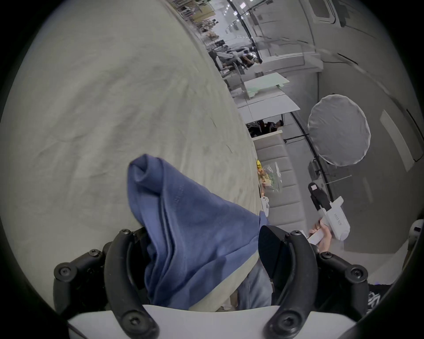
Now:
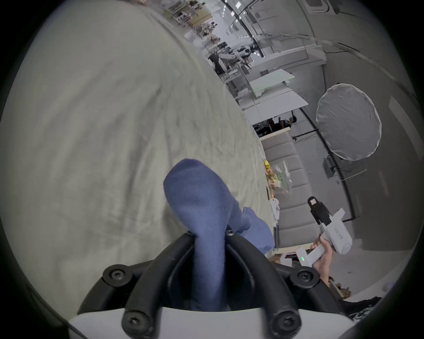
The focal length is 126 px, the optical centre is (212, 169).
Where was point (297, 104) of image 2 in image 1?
[289, 108]
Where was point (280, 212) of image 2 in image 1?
[269, 210]
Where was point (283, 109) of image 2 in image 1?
[274, 112]
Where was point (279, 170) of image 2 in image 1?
[271, 170]
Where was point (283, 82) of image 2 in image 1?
[277, 85]
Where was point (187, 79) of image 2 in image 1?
[203, 76]
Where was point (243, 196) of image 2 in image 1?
[245, 193]
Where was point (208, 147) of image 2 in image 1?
[223, 146]
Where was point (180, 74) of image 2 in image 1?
[198, 70]
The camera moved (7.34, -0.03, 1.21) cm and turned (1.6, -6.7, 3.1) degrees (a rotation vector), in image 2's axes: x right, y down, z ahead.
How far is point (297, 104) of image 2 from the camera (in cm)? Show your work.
Match in image 1: (289, 108)
Lens distortion: too large to triangulate
Depth: about 222.1 cm
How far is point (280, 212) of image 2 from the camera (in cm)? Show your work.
Match in image 1: (269, 210)
Lens distortion: too large to triangulate
Depth: about 89.5 cm
